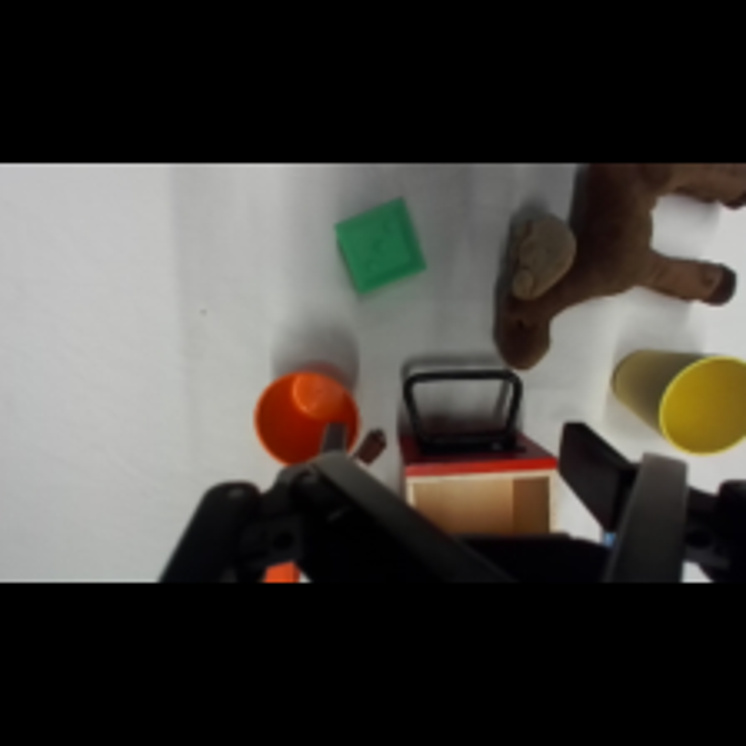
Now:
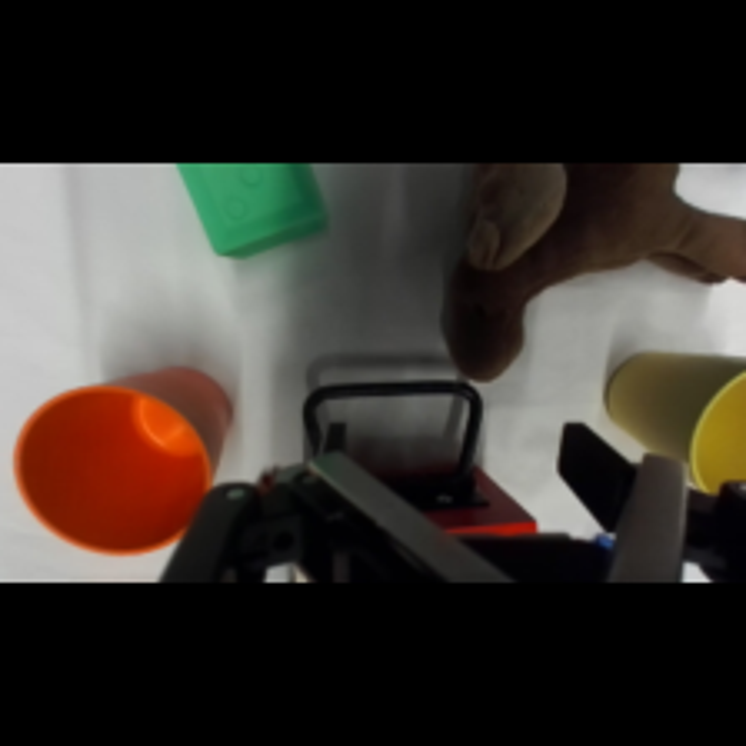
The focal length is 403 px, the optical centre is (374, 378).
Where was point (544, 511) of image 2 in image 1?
hidden
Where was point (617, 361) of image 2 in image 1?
[622, 355]
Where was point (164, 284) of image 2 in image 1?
[314, 308]
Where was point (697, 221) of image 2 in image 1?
[665, 265]
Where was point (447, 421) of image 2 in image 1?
[497, 397]
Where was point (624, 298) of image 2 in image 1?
[625, 311]
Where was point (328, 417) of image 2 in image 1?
[416, 395]
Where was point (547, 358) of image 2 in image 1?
[569, 354]
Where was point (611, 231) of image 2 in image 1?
[607, 273]
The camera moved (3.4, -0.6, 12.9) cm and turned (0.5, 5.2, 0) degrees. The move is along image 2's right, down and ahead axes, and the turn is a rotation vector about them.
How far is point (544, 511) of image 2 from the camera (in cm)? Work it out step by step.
Match in image 1: hidden, so can't triangulate
Depth ~ 29.2 cm
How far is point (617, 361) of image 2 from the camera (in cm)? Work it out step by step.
Match in image 1: (622, 355)
Lens distortion: small
With the camera's turn undone = (622, 355) rotated by (-0.5, -5.2, 0) degrees = (574, 360)
Shift in x = 574 - 617 = -43 px
Pixels from centre = 574 - 374 = 200 px
Depth = (focal length * move right - pixels from centre * move ahead) / shift = (403 * 3.4 - 200 * 12.9) / (-43) = (1370.2 - 2580) / (-43) = -1209.8 / (-43) = 28.1 cm
